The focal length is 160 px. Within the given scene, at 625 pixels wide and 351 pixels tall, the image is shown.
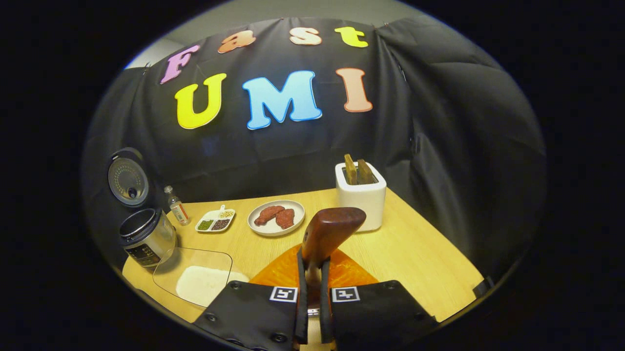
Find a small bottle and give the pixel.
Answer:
(177, 205)

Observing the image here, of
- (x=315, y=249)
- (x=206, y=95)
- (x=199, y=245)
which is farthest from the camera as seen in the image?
(x=206, y=95)

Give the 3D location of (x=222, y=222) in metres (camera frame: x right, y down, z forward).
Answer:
(-0.346, 0.188, 0.506)

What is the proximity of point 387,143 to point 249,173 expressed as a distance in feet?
2.631

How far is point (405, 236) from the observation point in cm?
34.5

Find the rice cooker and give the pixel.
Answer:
(145, 236)

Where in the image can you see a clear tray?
[195, 278]

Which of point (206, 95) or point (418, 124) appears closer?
point (206, 95)

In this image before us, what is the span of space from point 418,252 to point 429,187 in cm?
52.1

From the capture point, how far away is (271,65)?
1.982 feet

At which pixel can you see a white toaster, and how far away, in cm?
(361, 195), 35.6 cm

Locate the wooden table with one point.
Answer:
(415,263)

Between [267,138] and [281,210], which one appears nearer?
[281,210]

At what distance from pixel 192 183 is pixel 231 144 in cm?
35.9

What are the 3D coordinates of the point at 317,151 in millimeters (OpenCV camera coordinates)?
(17, -158, 797)

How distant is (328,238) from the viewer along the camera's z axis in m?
0.088

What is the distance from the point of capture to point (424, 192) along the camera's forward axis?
0.687 metres

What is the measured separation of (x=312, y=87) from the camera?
0.683m

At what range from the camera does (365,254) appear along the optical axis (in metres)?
0.321

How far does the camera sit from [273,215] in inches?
20.92

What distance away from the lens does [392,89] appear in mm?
710

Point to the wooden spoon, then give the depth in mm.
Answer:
[327,233], 85 mm

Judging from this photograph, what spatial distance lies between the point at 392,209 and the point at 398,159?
0.500 metres
